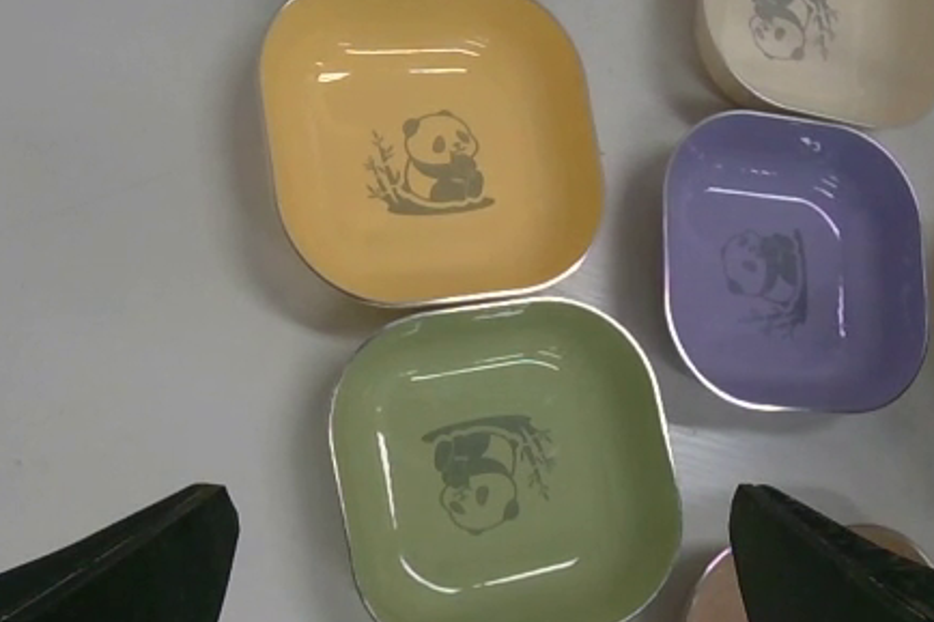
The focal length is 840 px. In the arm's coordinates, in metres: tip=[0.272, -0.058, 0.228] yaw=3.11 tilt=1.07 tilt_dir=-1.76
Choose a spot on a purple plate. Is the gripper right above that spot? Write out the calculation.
Purple plate: pixel (795, 287)
Spot straight below the gripper: (357, 531)
Error right in the image ~ 0.219 m
Error up in the image ~ 0.123 m
Image right, in the arm's axes = (cos(yaw), sin(yaw)) = (cos(3.11), sin(3.11)) = (-1.000, 0.032)
Image up, in the arm's axes = (-sin(yaw), cos(yaw)) = (-0.032, -1.000)
Move = error right * image right + error up * image up = 0.219 * (-1.000, 0.032) + 0.123 * (-0.032, -1.000) = (-0.223, -0.116) m
Goal = tip + move = (0.272, -0.058) + (-0.223, -0.116) = (0.049, -0.174) m
Distance to move = sqrt((-0.223)**2 + (-0.116)**2) = 0.251 m
Lined up (within 0.02 m)? 0.251 >= 0.02, so no
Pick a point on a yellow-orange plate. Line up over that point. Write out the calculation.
Yellow-orange plate: pixel (431, 136)
Spot straight below the gripper: (357, 531)
Error right in the image ~ 0.029 m
Error up in the image ~ 0.178 m
Image right, in the arm's axes = (cos(yaw), sin(yaw)) = (cos(3.11), sin(3.11)) = (-1.000, 0.032)
Image up, in the arm's axes = (-sin(yaw), cos(yaw)) = (-0.032, -1.000)
Move = error right * image right + error up * image up = 0.029 * (-1.000, 0.032) + 0.178 * (-0.032, -1.000) = (-0.035, -0.177) m
Goal = tip + move = (0.272, -0.058) + (-0.035, -0.177) = (0.237, -0.235) m
Distance to move = sqrt((-0.035)**2 + (-0.177)**2) = 0.180 m
Already lined up (within 0.02 m)? 0.180 >= 0.02, so no
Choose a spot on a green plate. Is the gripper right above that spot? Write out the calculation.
Green plate: pixel (502, 459)
Spot straight below the gripper: (357, 531)
Error right in the image ~ 0.063 m
Error up in the image ~ 0.032 m
Image right, in the arm's axes = (cos(yaw), sin(yaw)) = (cos(3.11), sin(3.11)) = (-1.000, 0.032)
Image up, in the arm's axes = (-sin(yaw), cos(yaw)) = (-0.032, -1.000)
Move = error right * image right + error up * image up = 0.063 * (-1.000, 0.032) + 0.032 * (-0.032, -1.000) = (-0.064, -0.030) m
Goal = tip + move = (0.272, -0.058) + (-0.064, -0.030) = (0.208, -0.088) m
Distance to move = sqrt((-0.064)**2 + (-0.030)**2) = 0.071 m
Lined up (within 0.02 m)? 0.071 >= 0.02, so no
